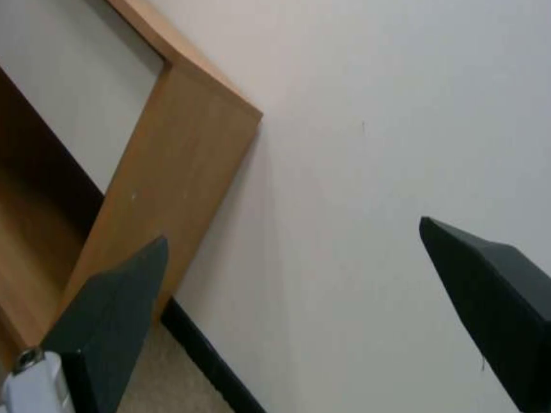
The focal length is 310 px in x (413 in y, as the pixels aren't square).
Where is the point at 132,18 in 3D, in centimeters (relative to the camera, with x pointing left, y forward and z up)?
(15.8, 34.0, 15.7)

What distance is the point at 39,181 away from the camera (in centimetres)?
66.3

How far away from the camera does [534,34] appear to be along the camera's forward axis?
1.748 ft

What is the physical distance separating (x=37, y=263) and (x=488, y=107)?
81.7 centimetres

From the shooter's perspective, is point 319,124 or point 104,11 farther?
point 319,124

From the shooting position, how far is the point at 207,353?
0.72 m

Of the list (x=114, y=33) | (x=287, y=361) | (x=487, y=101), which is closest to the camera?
(x=114, y=33)

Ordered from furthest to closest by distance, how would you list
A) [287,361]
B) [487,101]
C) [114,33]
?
1. [287,361]
2. [487,101]
3. [114,33]

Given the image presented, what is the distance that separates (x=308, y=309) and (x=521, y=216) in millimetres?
403

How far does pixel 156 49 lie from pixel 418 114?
46.8cm

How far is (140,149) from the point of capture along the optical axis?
14.94 inches

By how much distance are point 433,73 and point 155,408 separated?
70.2 centimetres

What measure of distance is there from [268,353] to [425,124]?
471mm

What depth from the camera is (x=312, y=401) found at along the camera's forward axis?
65.5 cm

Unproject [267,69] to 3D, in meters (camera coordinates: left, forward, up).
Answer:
(0.017, 0.661, 0.219)

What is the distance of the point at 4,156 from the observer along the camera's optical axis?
632mm

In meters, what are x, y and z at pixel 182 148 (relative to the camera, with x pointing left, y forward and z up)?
(0.136, 0.453, 0.064)

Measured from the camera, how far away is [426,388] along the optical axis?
0.59m

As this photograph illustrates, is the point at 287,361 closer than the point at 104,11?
No

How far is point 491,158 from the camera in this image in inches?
21.83

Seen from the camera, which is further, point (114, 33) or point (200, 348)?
point (200, 348)

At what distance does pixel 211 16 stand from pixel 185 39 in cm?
7.0

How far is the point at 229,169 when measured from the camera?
0.64m
